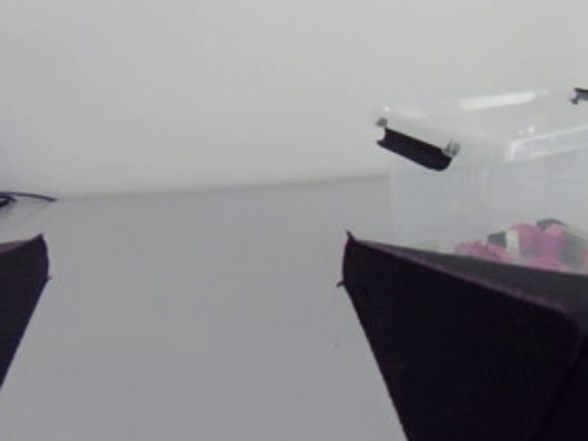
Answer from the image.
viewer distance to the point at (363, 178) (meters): 0.826
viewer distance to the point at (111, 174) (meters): 0.770
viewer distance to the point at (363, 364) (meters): 0.374
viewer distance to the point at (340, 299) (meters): 0.470
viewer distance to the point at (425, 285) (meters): 0.083
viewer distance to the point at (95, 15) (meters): 0.664
